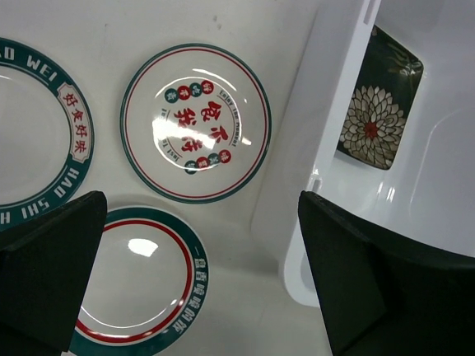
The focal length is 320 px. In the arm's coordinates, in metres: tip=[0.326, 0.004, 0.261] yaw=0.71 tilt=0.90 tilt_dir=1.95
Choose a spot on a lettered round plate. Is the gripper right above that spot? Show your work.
Lettered round plate: pixel (196, 125)
Going straight down, the gripper lands at: (131, 166)
Error right in the image ≈ 0.084 m
Error up in the image ≈ 0.049 m
Image right, in the arm's axes = (cos(yaw), sin(yaw)) = (cos(0.71), sin(0.71)) = (0.758, 0.652)
Image up, in the arm's axes = (-sin(yaw), cos(yaw)) = (-0.652, 0.758)
Move = error right * image right + error up * image up = 0.084 * (0.758, 0.652) + 0.049 * (-0.652, 0.758) = (0.032, 0.092) m
Target = tip + move = (0.326, 0.004) + (0.032, 0.092) = (0.358, 0.096) m
Distance to move = sqrt(0.032^2 + 0.092^2) = 0.097 m
Lined up (within 0.02 m)? 0.097 >= 0.02, so no
